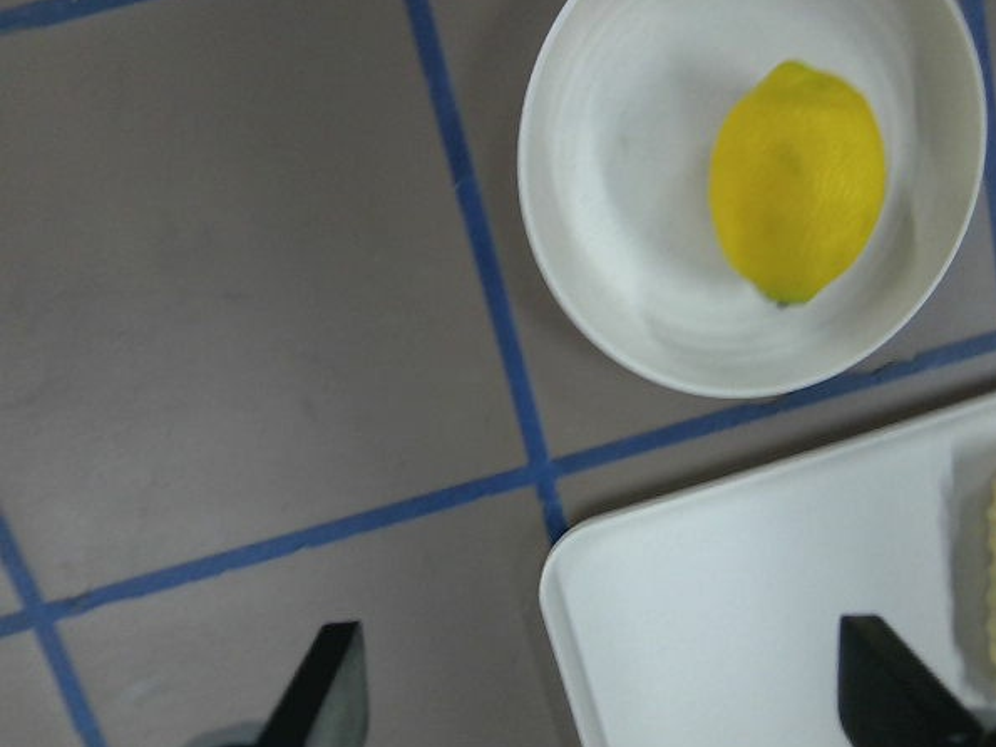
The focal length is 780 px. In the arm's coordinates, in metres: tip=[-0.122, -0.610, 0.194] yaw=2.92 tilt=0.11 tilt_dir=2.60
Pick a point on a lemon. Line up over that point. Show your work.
Lemon: at (797, 161)
Where the gripper would land: (519, 419)
Offset right in the image ≈ 0.099 m
Offset up in the image ≈ 0.105 m
Image right, in the arm's axes = (cos(yaw), sin(yaw)) = (cos(2.92), sin(2.92)) = (-0.976, 0.220)
Image up, in the arm's axes = (-sin(yaw), cos(yaw)) = (-0.220, -0.976)
Move = offset right * image right + offset up * image up = 0.099 * (-0.976, 0.220) + 0.105 * (-0.220, -0.976) = (-0.120, -0.081) m
New position = tip + move = (-0.122, -0.610) + (-0.120, -0.081) = (-0.242, -0.691) m
Distance to move = sqrt((-0.120)^2 + (-0.081)^2) = 0.145 m
Lined up already (within 0.02 m)? 0.145 >= 0.02, so no
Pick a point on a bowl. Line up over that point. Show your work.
Bowl: at (660, 41)
Where the gripper would land: (519, 419)
Offset right in the image ≈ 0.062 m
Offset up in the image ≈ 0.161 m
Image right, in the arm's axes = (cos(yaw), sin(yaw)) = (cos(2.92), sin(2.92)) = (-0.976, 0.220)
Image up, in the arm's axes = (-sin(yaw), cos(yaw)) = (-0.220, -0.976)
Move = offset right * image right + offset up * image up = 0.062 * (-0.976, 0.220) + 0.161 * (-0.220, -0.976) = (-0.096, -0.143) m
New position = tip + move = (-0.122, -0.610) + (-0.096, -0.143) = (-0.218, -0.753) m
Distance to move = sqrt((-0.096)^2 + (-0.143)^2) = 0.172 m
Lined up already (within 0.02 m)? 0.172 >= 0.02, so no
